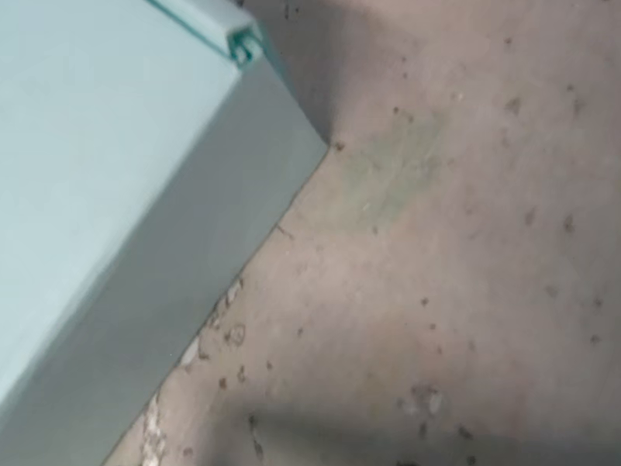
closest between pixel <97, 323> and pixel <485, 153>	Pixel <97, 323>.
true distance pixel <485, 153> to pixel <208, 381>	3.0 inches.
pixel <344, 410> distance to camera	4.4 inches.
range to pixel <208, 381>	4.6 inches.
